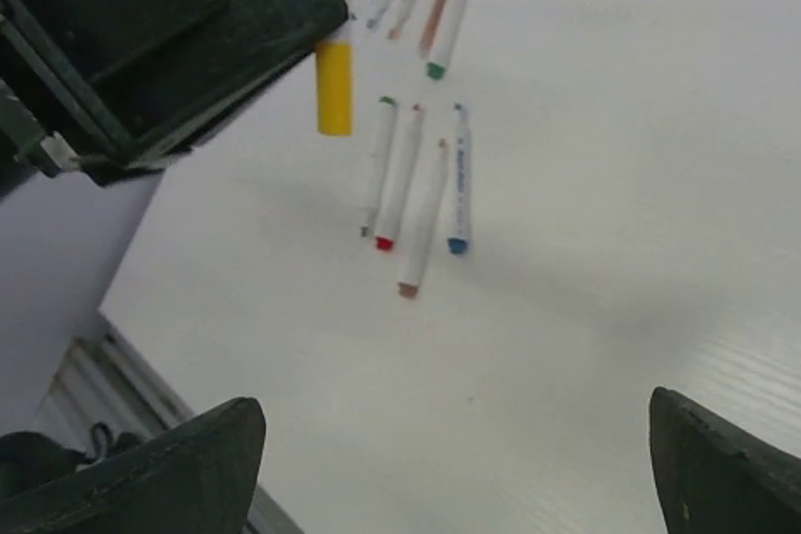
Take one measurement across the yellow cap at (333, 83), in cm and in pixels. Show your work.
Real span ≈ 3.0 cm
Edge pixels: (333, 41), (335, 134)
Apparent span = √((335 - 333)² + (134 - 41)²) = 93 px
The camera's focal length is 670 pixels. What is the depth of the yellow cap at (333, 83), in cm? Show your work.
Depth = focal length · real span / apparent span = 670 · 3.0 / 93 = 21.6 cm
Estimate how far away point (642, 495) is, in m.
0.310
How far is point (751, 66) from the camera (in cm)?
34.0
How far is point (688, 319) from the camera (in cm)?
32.1
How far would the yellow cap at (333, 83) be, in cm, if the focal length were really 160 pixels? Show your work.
Depth = focal length · real span / apparent span = 160 · 3.0 / 93 = 5.2 cm
